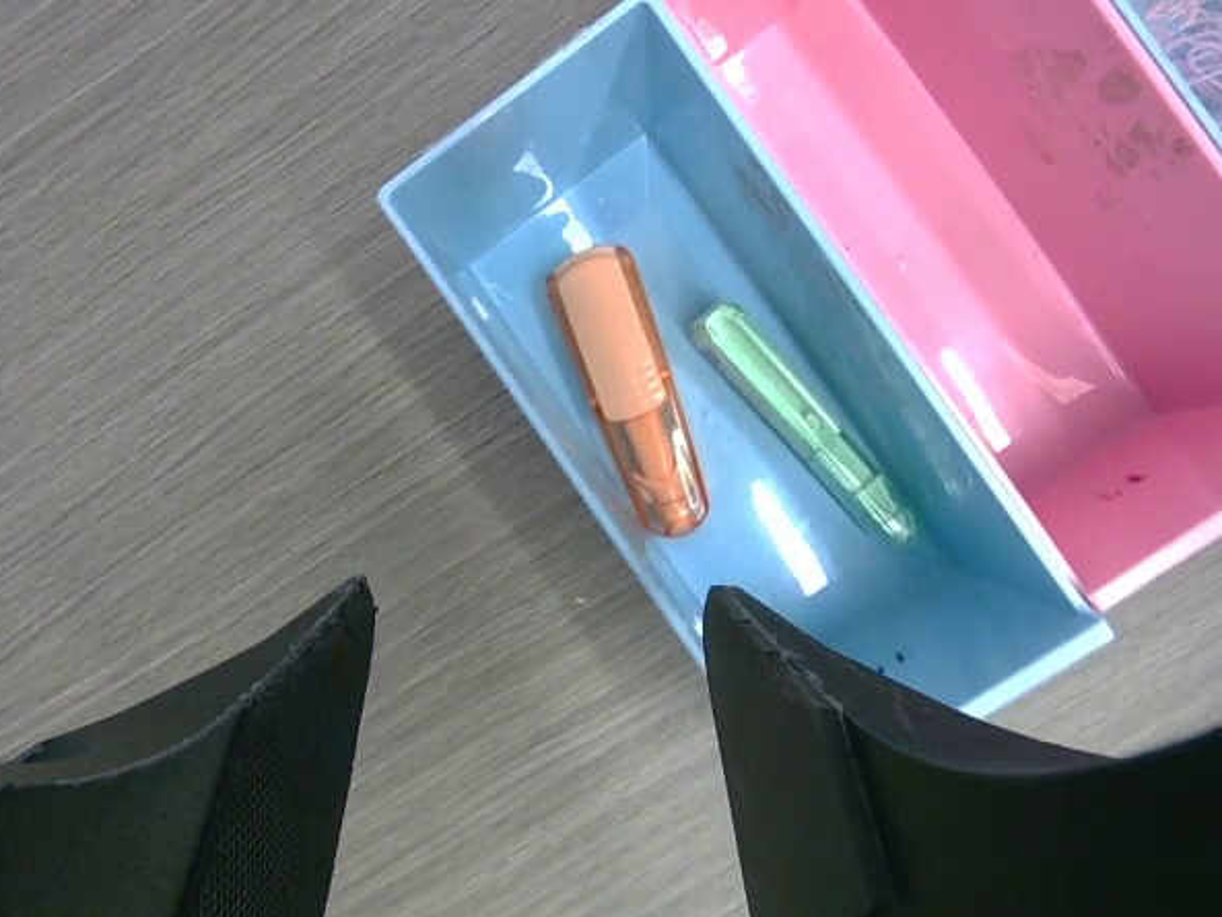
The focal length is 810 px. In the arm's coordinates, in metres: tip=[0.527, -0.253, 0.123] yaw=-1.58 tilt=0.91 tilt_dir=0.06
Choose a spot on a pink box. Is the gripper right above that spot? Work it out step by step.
Pink box: at (1008, 174)
Where the gripper would land: (580, 568)
Gap right in the picture ≈ 0.122 m
Gap up in the picture ≈ 0.111 m
Picture right, in the arm's axes = (cos(yaw), sin(yaw)) = (cos(-1.58), sin(-1.58)) = (-0.009, -1.000)
Picture up, in the arm's axes = (-sin(yaw), cos(yaw)) = (1.000, -0.009)
Move = gap right × picture right + gap up × picture up = 0.122 × (-0.009, -1.000) + 0.111 × (1.000, -0.009) = (0.110, -0.123) m
Target = tip + move = (0.527, -0.253) + (0.110, -0.123) = (0.637, -0.376) m
Distance to move = √(0.110² + (-0.123)²) = 0.165 m
Lined up (within 0.02 m)? 0.165 ≥ 0.02, so no
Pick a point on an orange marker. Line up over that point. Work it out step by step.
Orange marker: at (596, 293)
Where the gripper would land: (580, 568)
Gap right in the picture ≈ 0.006 m
Gap up in the picture ≈ 0.078 m
Picture right, in the arm's axes = (cos(yaw), sin(yaw)) = (cos(-1.58), sin(-1.58)) = (-0.009, -1.000)
Picture up, in the arm's axes = (-sin(yaw), cos(yaw)) = (1.000, -0.009)
Move = gap right × picture right + gap up × picture up = 0.006 × (-0.009, -1.000) + 0.078 × (1.000, -0.009) = (0.078, -0.007) m
Target = tip + move = (0.527, -0.253) + (0.078, -0.007) = (0.605, -0.260) m
Distance to move = √(0.078² + (-0.007)²) = 0.078 m
Lined up before the move (within 0.02 m)? 0.078 ≥ 0.02, so no
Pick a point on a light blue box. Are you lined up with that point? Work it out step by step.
Light blue box: at (615, 145)
Where the gripper would land: (580, 568)
Gap right in the picture ≈ 0.012 m
Gap up in the picture ≈ 0.123 m
Picture right, in the arm's axes = (cos(yaw), sin(yaw)) = (cos(-1.58), sin(-1.58)) = (-0.009, -1.000)
Picture up, in the arm's axes = (-sin(yaw), cos(yaw)) = (1.000, -0.009)
Move = gap right × picture right + gap up × picture up = 0.012 × (-0.009, -1.000) + 0.123 × (1.000, -0.009) = (0.123, -0.013) m
Target = tip + move = (0.527, -0.253) + (0.123, -0.013) = (0.650, -0.266) m
Distance to move = √(0.123² + (-0.013)²) = 0.124 m
Lined up (within 0.02 m)? 0.124 ≥ 0.02, so no
